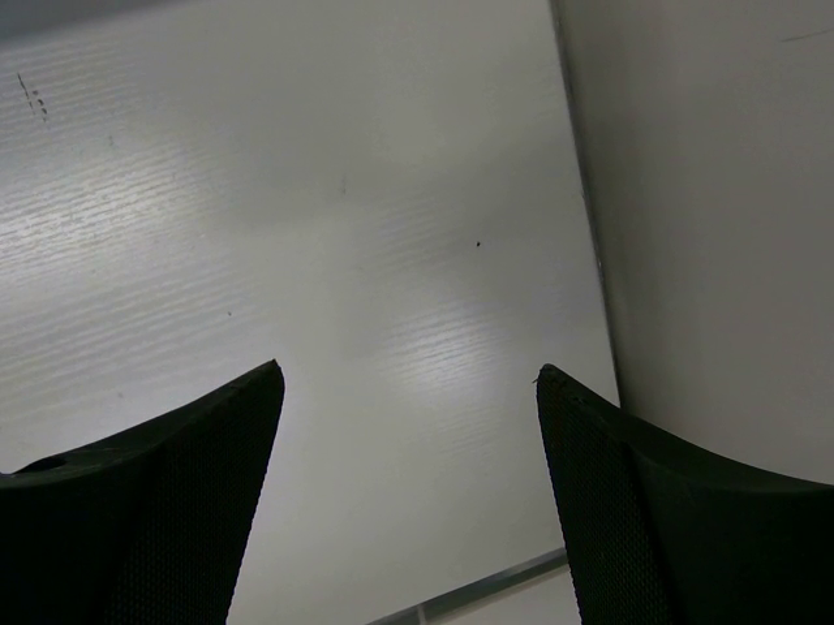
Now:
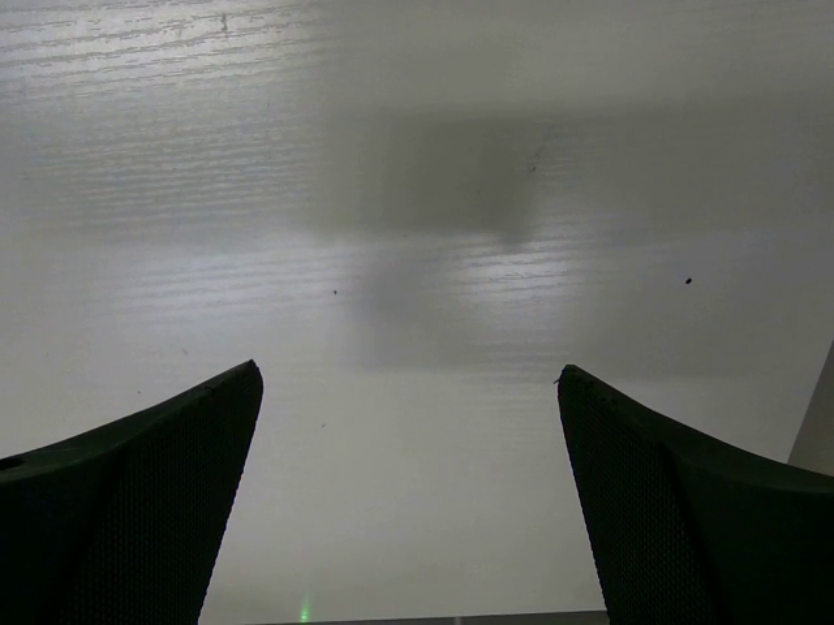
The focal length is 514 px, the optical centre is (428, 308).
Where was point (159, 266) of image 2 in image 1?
[89, 325]
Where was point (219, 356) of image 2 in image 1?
[149, 391]
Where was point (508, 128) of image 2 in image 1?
[318, 167]
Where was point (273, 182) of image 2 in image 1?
[165, 240]
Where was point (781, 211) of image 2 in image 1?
[516, 182]
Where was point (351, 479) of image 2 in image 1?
[283, 480]
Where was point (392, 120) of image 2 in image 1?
[239, 179]
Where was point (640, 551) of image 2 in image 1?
on the gripper
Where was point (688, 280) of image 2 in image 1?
[478, 243]
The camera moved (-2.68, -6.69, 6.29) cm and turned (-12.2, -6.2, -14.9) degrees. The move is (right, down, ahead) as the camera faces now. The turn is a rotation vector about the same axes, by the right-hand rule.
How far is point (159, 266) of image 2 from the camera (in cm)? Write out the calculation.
Same point in image 1: (89, 325)
Lens distortion: small
Without the rotation = (89, 325) rotated by (12.2, 6.2, 14.9) degrees = (175, 139)
Shift in y = 139 - 266 = -127 px
Pixels from centre = 139 - 308 = -169 px
Depth = (focal length * move down - pixels from centre * move ahead) / shift = (514 * (-6.69) - (-169) * 6.29) / (-127) = (-3438.66 - (-1063.01)) / (-127) = -2375.65 / (-127) = 18.7 cm
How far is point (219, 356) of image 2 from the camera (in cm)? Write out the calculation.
Same point in image 1: (149, 391)
Lens distortion: small
Without the rotation = (149, 391) rotated by (12.2, 6.2, 14.9) degrees = (219, 217)
Shift in y = 217 - 356 = -139 px
Pixels from centre = 217 - 308 = -91 px
Depth = (focal length * move down - pixels from centre * move ahead) / shift = (514 * (-6.69) - (-91) * 6.29) / (-139) = (-3438.66 - (-572.39)) / (-139) = -2866.27 / (-139) = 20.6 cm
